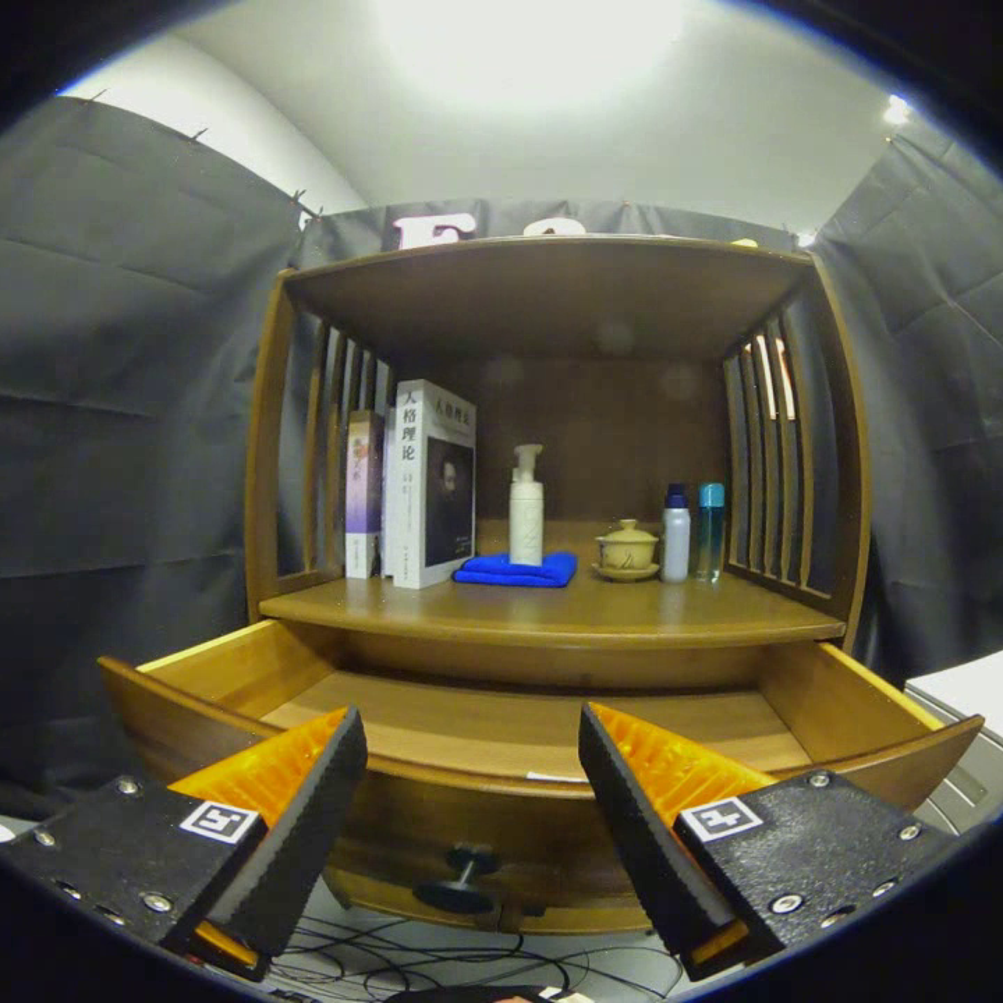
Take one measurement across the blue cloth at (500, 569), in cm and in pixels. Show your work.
Actual size ~ 14.7 cm
Opposite edges: (459, 569), (576, 569)
Apparent size = 576 - 459 = 117 px
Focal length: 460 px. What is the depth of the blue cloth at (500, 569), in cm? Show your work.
Distance from the camera = focal length * actual size / apparent size = 460 * 14.7 / 117 = 57.8 cm
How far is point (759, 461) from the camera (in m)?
0.503
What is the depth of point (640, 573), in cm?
54.3
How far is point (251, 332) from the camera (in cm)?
106.5
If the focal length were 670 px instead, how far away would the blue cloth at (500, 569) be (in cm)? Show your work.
Distance from the camera = focal length * actual size / apparent size = 670 * 14.7 / 117 = 84.2 cm
